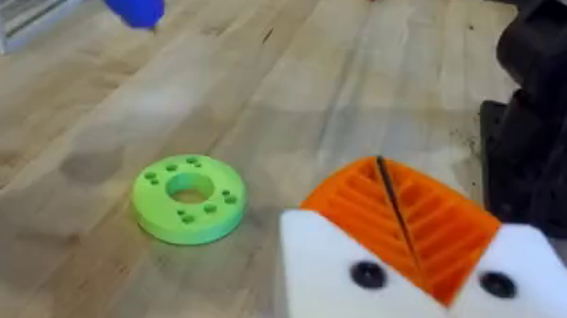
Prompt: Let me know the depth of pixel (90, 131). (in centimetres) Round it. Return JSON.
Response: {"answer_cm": 46}

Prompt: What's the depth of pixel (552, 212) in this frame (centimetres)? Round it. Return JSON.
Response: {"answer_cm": 43}

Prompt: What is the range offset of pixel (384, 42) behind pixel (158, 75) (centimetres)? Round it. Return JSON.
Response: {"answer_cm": 14}

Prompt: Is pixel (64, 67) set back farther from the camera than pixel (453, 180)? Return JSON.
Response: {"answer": true}

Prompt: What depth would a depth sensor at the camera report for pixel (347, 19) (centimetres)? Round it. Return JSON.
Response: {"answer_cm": 75}

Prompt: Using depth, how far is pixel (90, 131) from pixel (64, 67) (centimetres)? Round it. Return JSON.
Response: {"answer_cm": 13}

